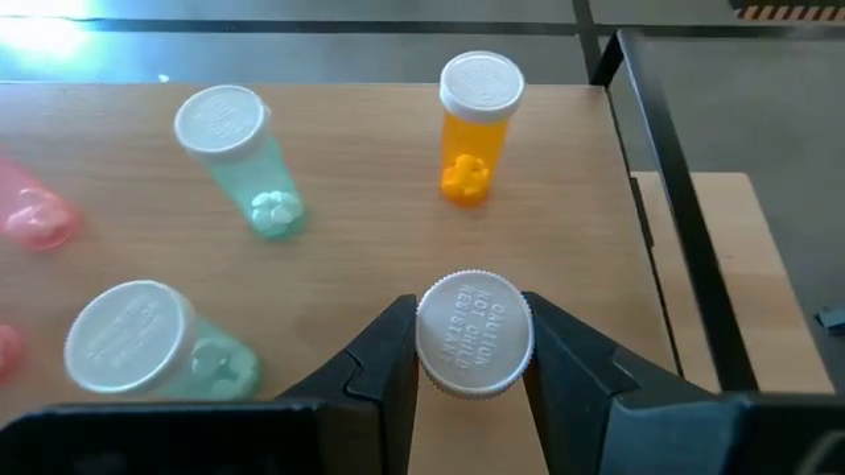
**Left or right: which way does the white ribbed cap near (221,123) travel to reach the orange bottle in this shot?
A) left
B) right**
B)

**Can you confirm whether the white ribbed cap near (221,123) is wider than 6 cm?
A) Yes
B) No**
B)

